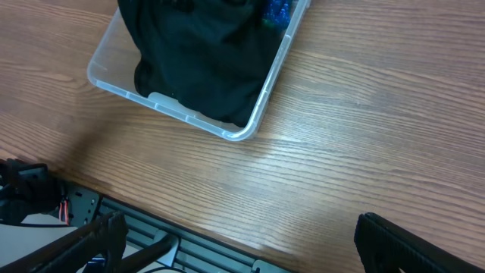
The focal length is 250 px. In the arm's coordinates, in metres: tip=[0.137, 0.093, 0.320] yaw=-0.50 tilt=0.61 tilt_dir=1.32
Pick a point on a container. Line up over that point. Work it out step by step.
Container: pixel (115, 59)
Spot straight below the gripper: (273, 187)
Offset right in the picture ≈ -0.251 m
Offset up in the picture ≈ 0.205 m
Picture right, in the arm's axes = (cos(yaw), sin(yaw)) = (cos(-0.50), sin(-0.50)) = (0.878, -0.479)
Picture up, in the arm's axes = (-sin(yaw), cos(yaw)) = (0.479, 0.878)
Move = offset right × picture right + offset up × picture up = -0.251 × (0.878, -0.479) + 0.205 × (0.479, 0.878) = (-0.122, 0.300) m
Target = tip + move = (0.137, 0.093) + (-0.122, 0.300) = (0.015, 0.393) m
Length of the move = √((-0.122)² + 0.300²) = 0.324 m
Lined up already (within 0.02 m)? 0.324 ≥ 0.02, so no
